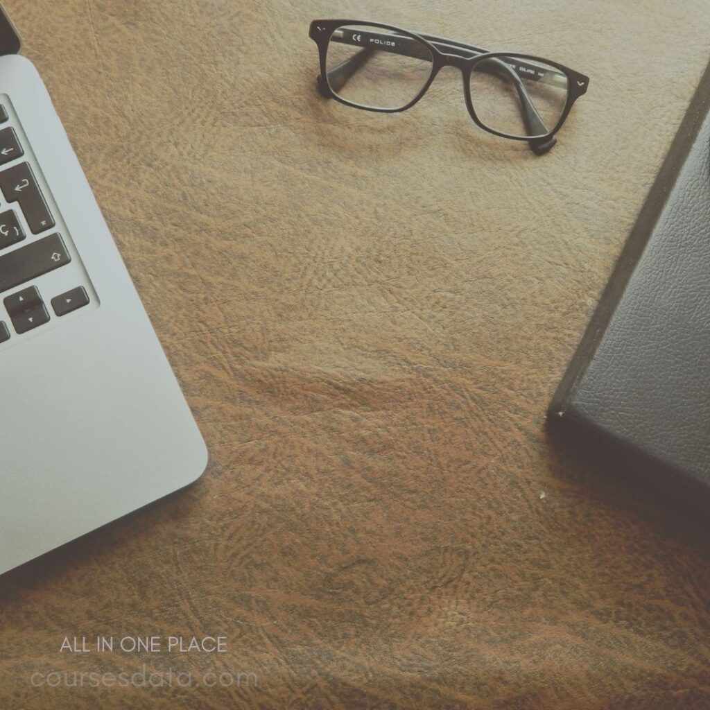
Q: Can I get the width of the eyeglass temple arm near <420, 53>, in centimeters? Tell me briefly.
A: Best guess: 1.4 cm.
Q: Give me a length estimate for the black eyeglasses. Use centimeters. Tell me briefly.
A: It's about 13.0 cm long.
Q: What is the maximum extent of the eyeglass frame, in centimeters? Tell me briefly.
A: I'd guess 13.5 cm.
